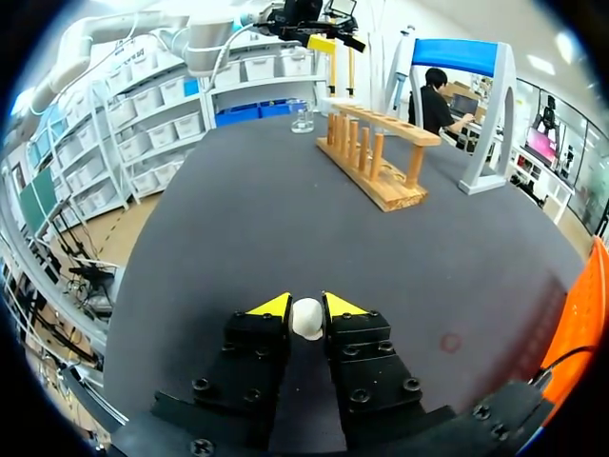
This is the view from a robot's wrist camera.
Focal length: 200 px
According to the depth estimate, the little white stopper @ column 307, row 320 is 3.8 inches from the camera.
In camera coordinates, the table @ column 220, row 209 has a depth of 9.1 inches.
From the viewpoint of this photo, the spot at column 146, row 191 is 67.2 inches away.
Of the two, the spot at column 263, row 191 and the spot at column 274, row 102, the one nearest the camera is the spot at column 263, row 191.
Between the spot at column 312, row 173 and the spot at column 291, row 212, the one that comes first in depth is the spot at column 291, row 212.
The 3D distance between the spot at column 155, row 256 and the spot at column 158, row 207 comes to 4.6 inches.
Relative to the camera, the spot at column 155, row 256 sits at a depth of 6.8 inches.
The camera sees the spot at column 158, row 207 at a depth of 9.8 inches.
